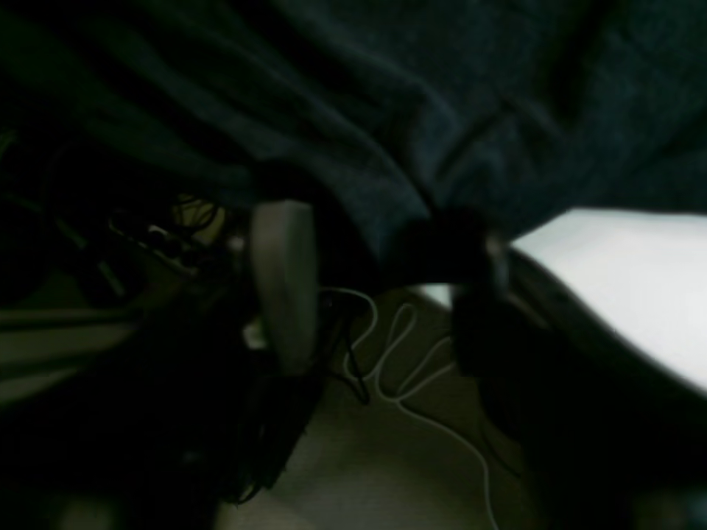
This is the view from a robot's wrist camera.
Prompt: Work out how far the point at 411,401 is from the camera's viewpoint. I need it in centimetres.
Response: 84.3cm

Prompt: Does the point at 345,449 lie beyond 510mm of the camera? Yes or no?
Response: Yes

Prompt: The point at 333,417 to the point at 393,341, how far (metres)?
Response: 0.203m

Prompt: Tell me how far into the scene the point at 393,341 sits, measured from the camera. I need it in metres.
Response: 0.854m

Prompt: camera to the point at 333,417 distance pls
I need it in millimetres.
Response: 856mm

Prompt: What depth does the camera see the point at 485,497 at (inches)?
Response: 32.1in

